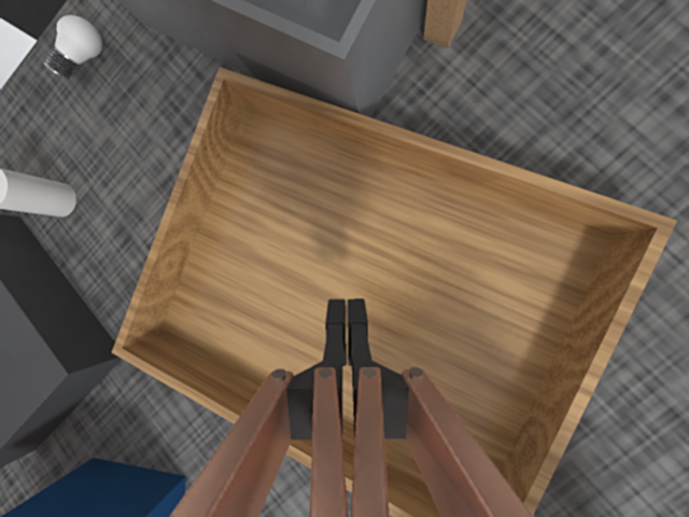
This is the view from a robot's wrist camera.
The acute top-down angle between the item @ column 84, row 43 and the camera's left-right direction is 47°.
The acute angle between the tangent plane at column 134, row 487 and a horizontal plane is 90°.
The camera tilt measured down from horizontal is 79°.
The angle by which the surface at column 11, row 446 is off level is 89°.
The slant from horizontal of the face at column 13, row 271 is 90°.
